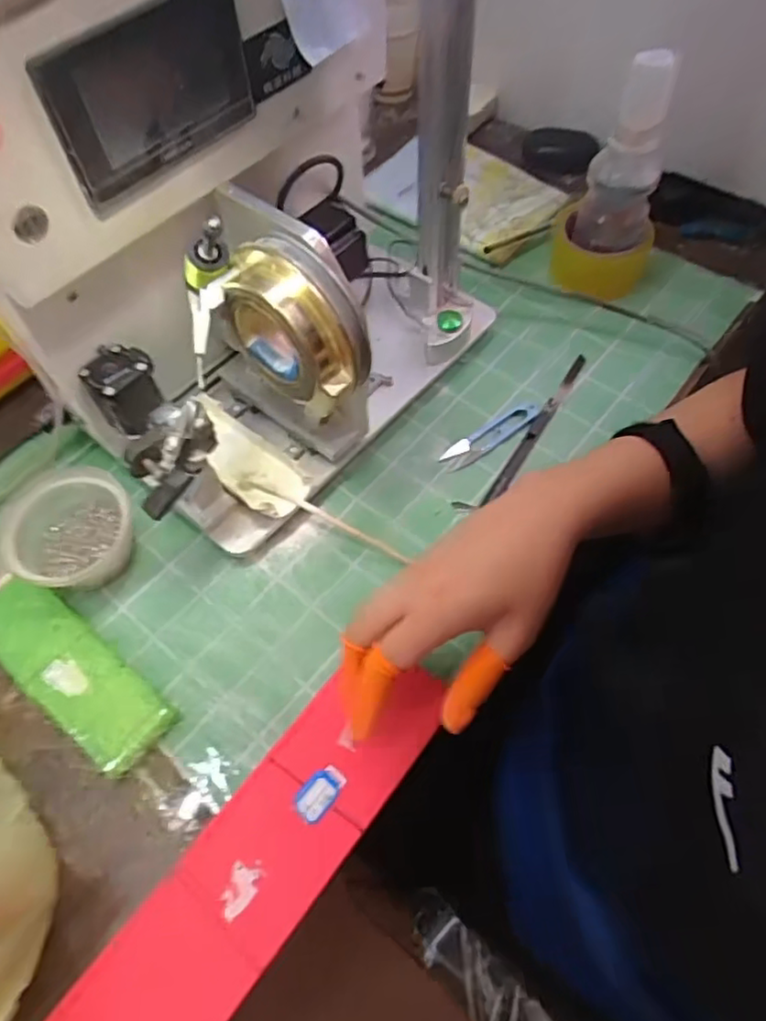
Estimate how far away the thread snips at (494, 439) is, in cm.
58.4
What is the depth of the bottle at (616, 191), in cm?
62.6
